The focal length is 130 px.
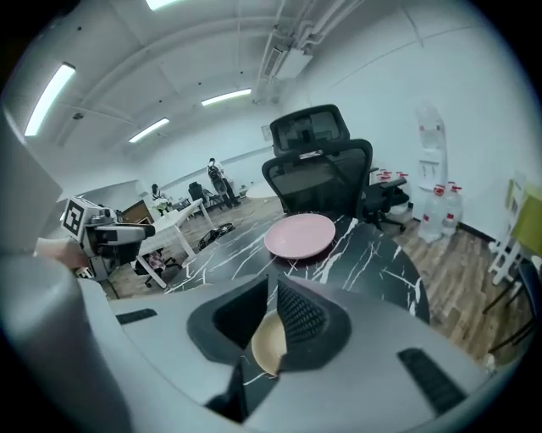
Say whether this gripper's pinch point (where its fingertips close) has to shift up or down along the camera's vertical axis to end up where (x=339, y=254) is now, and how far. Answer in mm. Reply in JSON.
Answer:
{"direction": "down", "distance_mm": 62}

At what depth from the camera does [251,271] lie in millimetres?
376

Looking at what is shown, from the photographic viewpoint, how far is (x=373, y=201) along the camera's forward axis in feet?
3.353

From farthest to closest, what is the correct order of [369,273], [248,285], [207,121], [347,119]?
[207,121] > [347,119] > [369,273] > [248,285]

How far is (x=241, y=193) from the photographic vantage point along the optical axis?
179.03 inches

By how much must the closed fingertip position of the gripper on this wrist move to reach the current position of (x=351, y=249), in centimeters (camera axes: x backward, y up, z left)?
(-22.2, -5.1, -23.6)

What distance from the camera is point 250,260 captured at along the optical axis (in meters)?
0.424

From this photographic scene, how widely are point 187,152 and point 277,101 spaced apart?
3533 mm

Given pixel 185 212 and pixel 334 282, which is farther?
pixel 185 212

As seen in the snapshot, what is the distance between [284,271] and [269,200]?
3.101 m

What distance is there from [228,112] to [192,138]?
1.422 meters

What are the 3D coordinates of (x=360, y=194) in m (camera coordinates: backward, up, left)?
(-0.568, 0.100, -0.442)

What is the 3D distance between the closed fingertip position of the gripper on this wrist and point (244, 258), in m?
0.364

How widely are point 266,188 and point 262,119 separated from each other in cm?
383.6

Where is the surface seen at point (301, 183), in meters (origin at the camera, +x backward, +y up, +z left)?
(-0.603, 0.150, -0.142)

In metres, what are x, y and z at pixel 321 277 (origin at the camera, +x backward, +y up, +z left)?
(-0.286, -0.158, -0.121)

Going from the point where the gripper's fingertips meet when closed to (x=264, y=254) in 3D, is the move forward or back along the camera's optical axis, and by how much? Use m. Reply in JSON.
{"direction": "forward", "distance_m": 0.322}

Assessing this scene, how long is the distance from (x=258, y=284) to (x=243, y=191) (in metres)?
4.671

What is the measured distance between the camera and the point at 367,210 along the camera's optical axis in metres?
1.063

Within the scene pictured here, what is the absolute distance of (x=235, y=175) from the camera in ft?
14.149

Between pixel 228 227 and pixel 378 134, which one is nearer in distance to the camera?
pixel 378 134

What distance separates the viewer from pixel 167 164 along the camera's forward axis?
3.486 meters

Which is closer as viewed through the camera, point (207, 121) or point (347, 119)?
point (347, 119)

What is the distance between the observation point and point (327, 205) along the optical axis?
0.667m

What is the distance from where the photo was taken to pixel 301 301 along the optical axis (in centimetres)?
7.1

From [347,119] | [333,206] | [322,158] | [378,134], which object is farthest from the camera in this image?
[347,119]

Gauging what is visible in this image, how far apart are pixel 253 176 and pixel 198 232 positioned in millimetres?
2701
